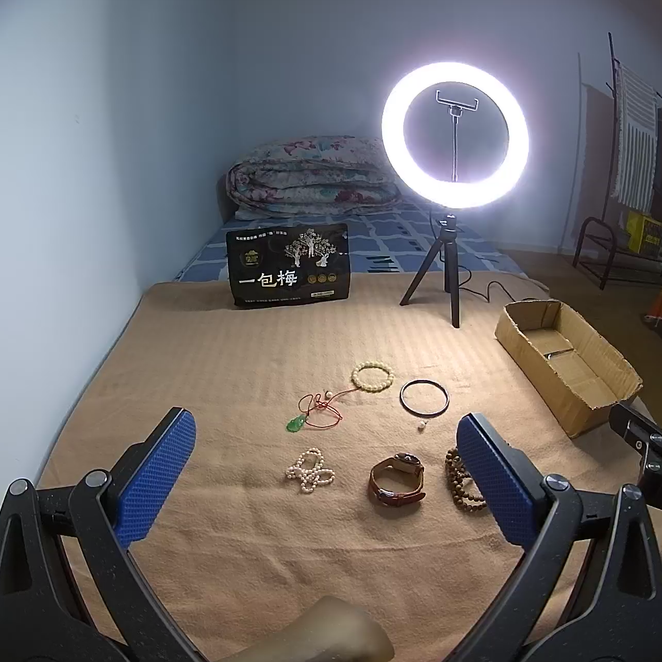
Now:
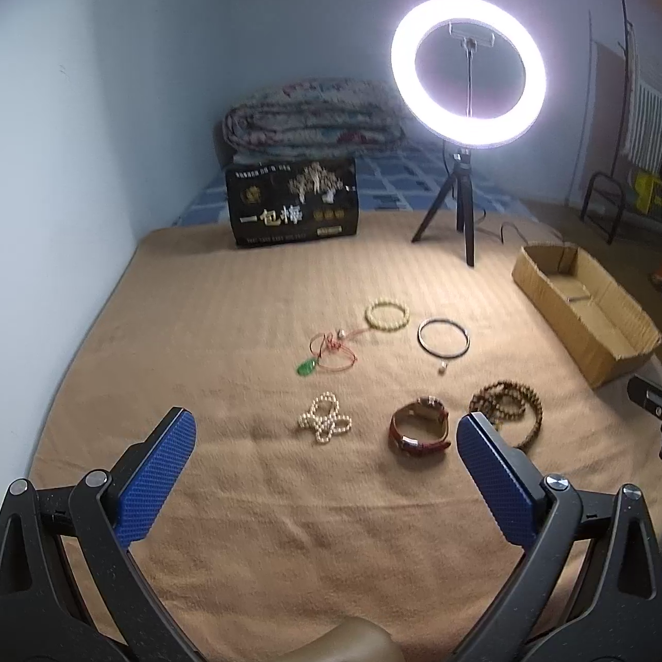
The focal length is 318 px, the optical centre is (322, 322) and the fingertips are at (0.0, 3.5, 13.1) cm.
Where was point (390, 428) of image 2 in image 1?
[369, 481]
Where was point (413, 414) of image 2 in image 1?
[391, 468]
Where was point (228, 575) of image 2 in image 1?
[216, 603]
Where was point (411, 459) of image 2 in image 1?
[387, 508]
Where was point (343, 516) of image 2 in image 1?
[323, 556]
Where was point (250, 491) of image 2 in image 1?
[239, 531]
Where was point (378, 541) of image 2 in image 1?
[354, 579]
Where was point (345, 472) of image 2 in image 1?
[326, 518]
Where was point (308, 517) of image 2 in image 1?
[291, 557]
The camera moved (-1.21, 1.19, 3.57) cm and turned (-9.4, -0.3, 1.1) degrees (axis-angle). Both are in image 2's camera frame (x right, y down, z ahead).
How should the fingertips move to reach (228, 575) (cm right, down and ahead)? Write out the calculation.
In image 1: (216, 603)
Lens distortion: too large to triangulate
Depth by eye ≈ 19.6 cm
Right of the camera ≈ -7.9 cm
Down from the camera ≈ 21.4 cm
From the fingertips = (right, down, depth) - fingertips = (-7.9, 21.4, 19.6) - (0.0, 3.5, 13.1) = (-7.9, 17.9, 6.5) cm
Between the fingers? no
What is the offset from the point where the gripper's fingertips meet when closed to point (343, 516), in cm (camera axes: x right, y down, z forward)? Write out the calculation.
In image 1: (323, 556)
Lens distortion: too large to triangulate
Depth by eye ≈ 23.7 cm
Right of the camera ≈ 1.8 cm
Down from the camera ≈ 16.7 cm
From the fingertips = (right, down, depth) - fingertips = (1.8, 16.7, 23.7) - (0.0, 3.5, 13.1) = (1.8, 13.2, 10.6) cm
Between the fingers? no
